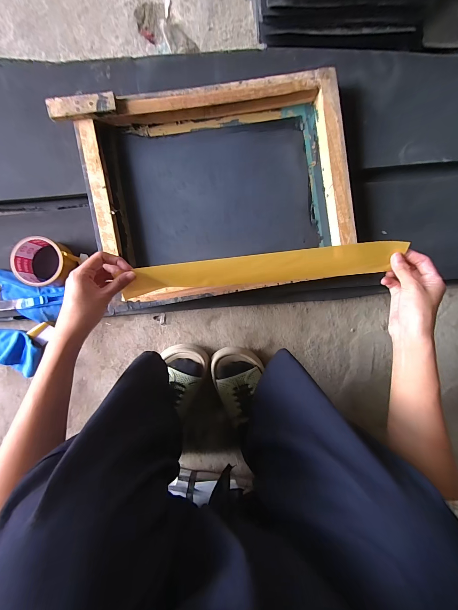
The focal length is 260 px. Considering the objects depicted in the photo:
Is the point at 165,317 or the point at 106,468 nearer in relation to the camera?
the point at 106,468

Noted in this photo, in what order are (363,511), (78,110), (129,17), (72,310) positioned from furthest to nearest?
(129,17), (78,110), (72,310), (363,511)

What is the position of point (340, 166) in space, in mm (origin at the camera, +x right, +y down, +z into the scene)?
(201, -250, 472)

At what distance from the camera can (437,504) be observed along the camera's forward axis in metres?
0.180

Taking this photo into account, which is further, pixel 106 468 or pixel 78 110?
pixel 78 110

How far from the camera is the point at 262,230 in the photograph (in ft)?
1.639

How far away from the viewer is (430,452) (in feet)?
0.973

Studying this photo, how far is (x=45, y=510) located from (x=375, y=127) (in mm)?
703

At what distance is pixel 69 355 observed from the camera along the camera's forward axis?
310mm

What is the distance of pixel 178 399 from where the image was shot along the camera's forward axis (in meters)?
0.477

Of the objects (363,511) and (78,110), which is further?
(78,110)

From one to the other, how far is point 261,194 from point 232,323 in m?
0.260

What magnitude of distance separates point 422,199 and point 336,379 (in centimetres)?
40.7

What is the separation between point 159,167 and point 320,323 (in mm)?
439

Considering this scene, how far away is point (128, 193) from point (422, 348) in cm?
52.6

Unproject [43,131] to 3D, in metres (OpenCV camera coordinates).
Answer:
(-0.347, -0.325, 0.491)

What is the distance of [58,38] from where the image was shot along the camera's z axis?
1.790ft

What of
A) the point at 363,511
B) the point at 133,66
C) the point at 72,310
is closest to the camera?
the point at 363,511

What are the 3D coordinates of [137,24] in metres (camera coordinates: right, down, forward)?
(-0.192, -0.590, 0.552)

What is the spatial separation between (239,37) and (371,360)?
74.3cm

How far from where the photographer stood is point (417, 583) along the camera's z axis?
151 millimetres

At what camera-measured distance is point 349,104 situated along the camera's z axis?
50.3 centimetres

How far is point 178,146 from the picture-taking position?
48.5 centimetres
